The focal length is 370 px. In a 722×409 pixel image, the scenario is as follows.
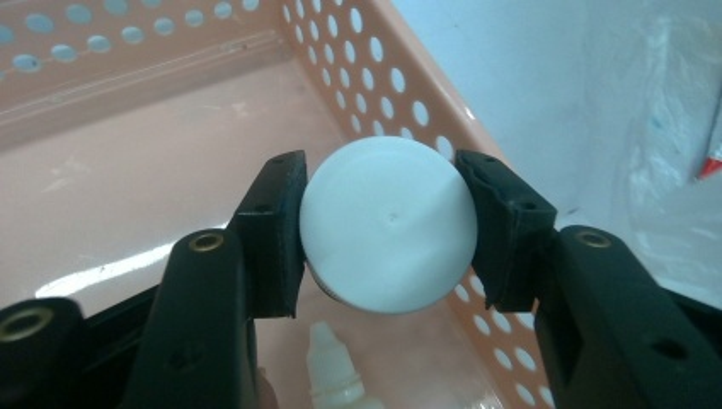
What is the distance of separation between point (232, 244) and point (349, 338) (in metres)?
0.103

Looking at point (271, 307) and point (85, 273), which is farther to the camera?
point (85, 273)

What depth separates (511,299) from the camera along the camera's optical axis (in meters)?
0.082

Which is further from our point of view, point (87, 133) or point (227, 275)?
point (87, 133)

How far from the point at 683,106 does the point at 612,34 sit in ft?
0.212

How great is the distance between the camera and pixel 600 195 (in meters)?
0.204

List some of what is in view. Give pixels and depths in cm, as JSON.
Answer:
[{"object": "round white cap", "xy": [389, 224], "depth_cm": 9.0}, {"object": "small white dropper bottle", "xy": [334, 362], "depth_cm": 13.5}]

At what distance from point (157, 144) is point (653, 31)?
32.2cm

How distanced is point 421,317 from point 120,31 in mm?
191

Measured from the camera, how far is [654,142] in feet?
0.725

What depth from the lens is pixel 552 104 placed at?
0.729 ft

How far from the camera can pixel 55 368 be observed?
0.167ft

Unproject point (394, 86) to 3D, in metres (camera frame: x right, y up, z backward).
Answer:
(0.012, 0.043, -0.133)

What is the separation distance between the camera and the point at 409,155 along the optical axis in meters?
0.095

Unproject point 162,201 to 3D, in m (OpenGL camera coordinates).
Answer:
(-0.092, 0.001, -0.171)

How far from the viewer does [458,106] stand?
112 millimetres

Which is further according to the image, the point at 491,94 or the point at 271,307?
the point at 491,94

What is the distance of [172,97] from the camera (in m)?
0.189
